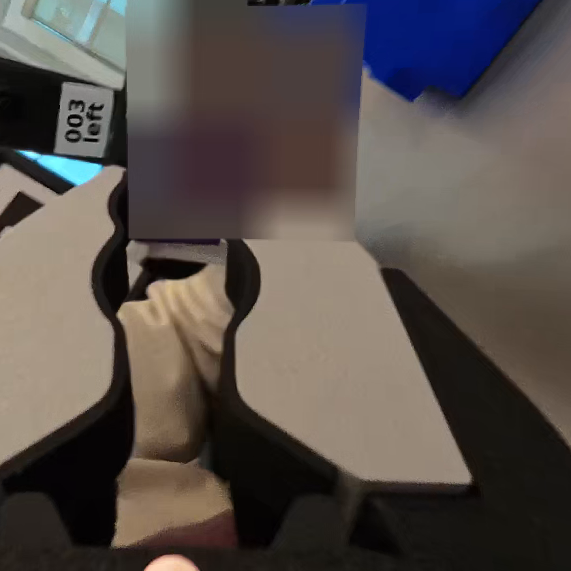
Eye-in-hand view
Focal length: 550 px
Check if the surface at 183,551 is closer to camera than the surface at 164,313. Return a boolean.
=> True
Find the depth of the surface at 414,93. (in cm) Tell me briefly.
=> About 36.7 cm from the camera.
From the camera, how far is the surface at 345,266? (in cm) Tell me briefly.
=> 9.9 cm from the camera.
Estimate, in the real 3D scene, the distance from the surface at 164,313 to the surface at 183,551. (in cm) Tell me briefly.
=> Around 43.5 cm, point to point.
